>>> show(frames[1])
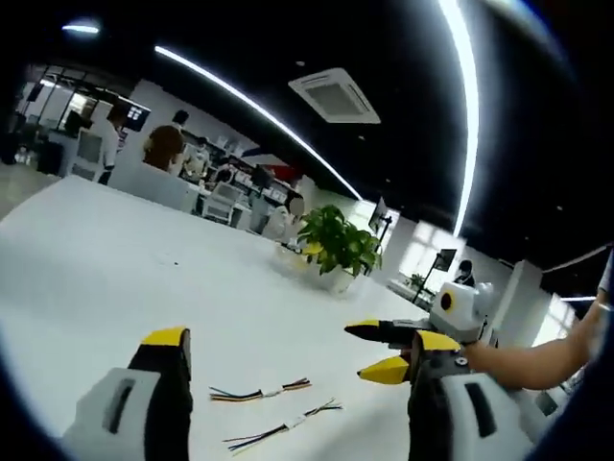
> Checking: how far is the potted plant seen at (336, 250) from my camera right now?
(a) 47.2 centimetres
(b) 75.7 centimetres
b
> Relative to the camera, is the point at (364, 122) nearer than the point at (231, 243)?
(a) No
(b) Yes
a
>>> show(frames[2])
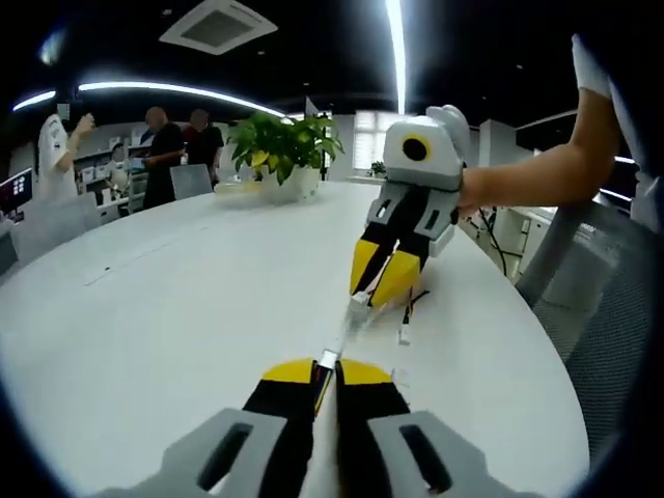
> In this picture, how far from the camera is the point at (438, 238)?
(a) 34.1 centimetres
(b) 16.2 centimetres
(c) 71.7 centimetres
b
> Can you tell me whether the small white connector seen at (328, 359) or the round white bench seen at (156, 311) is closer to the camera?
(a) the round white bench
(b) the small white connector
b
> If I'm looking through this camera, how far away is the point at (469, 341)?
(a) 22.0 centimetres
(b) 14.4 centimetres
b
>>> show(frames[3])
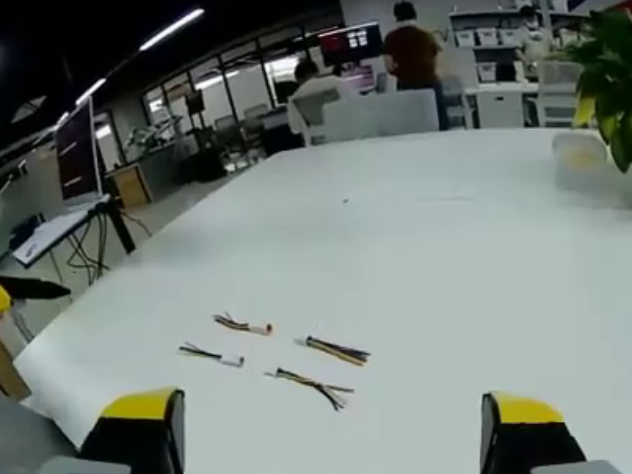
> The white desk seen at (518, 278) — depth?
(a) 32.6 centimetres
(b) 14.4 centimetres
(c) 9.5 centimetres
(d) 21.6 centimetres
a
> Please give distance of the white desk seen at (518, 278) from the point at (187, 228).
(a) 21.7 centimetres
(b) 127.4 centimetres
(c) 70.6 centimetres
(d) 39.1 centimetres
c
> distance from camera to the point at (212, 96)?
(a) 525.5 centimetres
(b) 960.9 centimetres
a
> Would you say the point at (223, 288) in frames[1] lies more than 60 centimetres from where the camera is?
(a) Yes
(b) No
b
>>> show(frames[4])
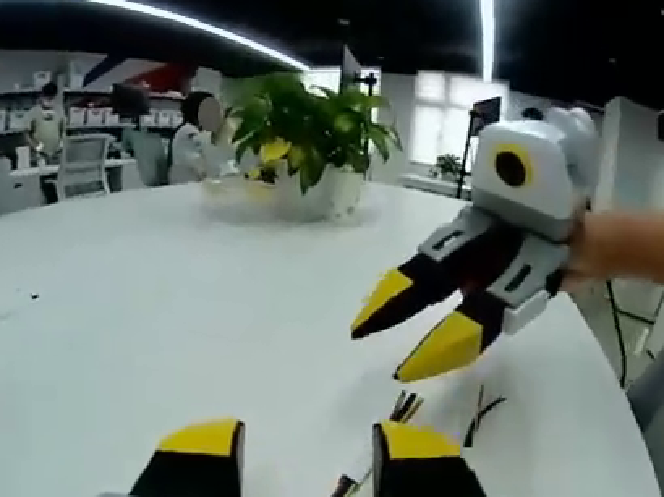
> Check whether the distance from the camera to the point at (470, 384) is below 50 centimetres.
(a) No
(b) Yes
b
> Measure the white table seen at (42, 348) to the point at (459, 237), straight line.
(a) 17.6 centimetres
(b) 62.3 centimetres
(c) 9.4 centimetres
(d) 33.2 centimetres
d
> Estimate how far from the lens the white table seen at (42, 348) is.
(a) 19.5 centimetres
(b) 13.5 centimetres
a
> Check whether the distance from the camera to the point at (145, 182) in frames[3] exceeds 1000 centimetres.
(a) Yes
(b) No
b
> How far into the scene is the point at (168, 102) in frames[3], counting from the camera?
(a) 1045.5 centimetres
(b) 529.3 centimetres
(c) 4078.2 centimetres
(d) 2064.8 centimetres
b
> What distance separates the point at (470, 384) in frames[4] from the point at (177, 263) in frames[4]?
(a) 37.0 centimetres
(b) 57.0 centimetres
a
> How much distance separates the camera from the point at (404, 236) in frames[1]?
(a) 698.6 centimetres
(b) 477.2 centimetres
b
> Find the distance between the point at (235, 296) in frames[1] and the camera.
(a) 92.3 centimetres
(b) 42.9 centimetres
b
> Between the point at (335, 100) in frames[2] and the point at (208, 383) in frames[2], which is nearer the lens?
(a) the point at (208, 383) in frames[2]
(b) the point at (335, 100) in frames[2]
a
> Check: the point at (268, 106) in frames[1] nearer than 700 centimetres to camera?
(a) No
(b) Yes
b
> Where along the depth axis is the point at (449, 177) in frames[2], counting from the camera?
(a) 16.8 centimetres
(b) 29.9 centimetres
a
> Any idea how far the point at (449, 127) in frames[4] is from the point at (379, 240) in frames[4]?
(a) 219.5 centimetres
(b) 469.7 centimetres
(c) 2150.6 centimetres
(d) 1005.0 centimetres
b
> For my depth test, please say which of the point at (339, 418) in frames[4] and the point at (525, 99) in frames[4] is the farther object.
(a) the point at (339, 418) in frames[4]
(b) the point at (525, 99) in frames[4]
b
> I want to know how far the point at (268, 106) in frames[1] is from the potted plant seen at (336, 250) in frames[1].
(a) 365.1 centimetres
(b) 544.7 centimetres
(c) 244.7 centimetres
a
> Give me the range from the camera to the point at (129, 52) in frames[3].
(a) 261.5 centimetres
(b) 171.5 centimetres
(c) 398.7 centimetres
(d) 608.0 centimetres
c
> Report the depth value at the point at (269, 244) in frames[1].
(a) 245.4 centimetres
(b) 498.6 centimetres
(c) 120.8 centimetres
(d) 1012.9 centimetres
c
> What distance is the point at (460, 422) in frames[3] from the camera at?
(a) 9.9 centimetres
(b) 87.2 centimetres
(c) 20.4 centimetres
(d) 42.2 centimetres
c
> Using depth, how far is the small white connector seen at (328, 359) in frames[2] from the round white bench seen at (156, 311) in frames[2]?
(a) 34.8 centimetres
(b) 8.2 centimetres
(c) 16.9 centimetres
c
